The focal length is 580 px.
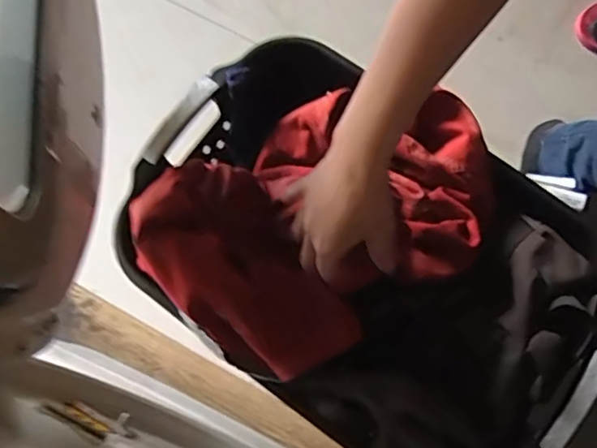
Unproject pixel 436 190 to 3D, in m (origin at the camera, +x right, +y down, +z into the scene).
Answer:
(0.163, -0.040, 0.686)

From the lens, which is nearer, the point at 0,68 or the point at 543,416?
the point at 543,416

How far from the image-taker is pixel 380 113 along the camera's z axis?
1.364ft

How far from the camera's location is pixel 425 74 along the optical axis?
0.413 meters

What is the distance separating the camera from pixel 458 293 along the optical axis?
699 millimetres

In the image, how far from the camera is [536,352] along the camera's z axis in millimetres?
634

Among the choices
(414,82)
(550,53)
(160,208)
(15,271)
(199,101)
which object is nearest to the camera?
(15,271)

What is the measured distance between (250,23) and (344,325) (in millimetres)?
655

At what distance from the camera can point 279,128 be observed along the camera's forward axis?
730mm

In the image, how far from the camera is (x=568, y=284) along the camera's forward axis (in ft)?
2.160

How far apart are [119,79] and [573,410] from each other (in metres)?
0.840

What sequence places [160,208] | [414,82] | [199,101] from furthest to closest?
[199,101]
[160,208]
[414,82]

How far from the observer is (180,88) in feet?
3.404

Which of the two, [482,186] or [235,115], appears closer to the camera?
[482,186]

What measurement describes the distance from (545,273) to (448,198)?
5.54 inches

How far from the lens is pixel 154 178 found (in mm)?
692

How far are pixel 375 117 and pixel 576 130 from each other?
505 mm

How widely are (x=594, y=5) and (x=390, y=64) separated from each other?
80.2 centimetres

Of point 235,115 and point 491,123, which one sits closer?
point 235,115

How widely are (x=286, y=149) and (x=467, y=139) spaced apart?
0.715 feet

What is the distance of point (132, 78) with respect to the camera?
101.0 centimetres

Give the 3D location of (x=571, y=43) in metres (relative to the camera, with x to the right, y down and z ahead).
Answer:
(0.477, -0.315, 1.016)

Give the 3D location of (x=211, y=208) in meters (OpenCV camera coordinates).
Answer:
(-0.099, -0.017, 0.661)
